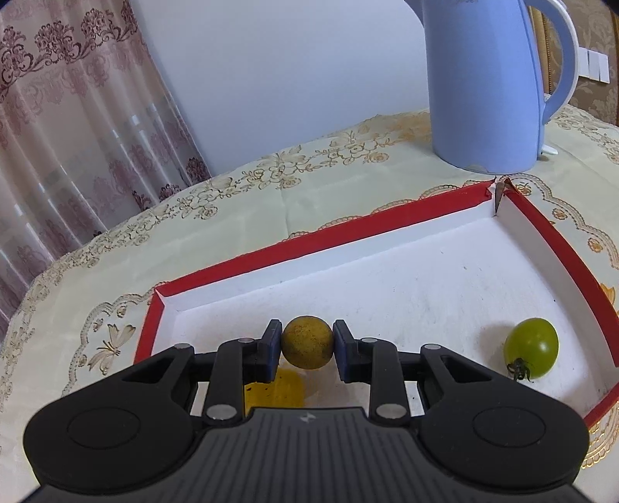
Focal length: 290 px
- Which is the more faraway one, the spot at pixel [380, 289] or the spot at pixel [464, 315]? Tell me briefly.
- I'd go with the spot at pixel [380, 289].
- Determine the distance from the spot at pixel [96, 181] to the spot at pixel [134, 186]. Tell me briefly.
- Somewhere around 189 mm.
- At what distance from the camera does the spot at pixel [256, 180] appear? Tell me briefly.
- The camera is 415 mm from the spot at pixel [256, 180].
- how far is the spot at pixel [256, 180] from the spot at pixel [109, 206] in real life
Tell me briefly.
- Looks like 689 mm.
- Which one is closer to the lens, the spot at pixel [109, 206] or the spot at pixel [134, 186], in this image? Tell me briefly.
- The spot at pixel [109, 206] is closer.
- What distance separates the spot at pixel [195, 262] from the camera? Tell me briefly.
- Roughly 306 mm.
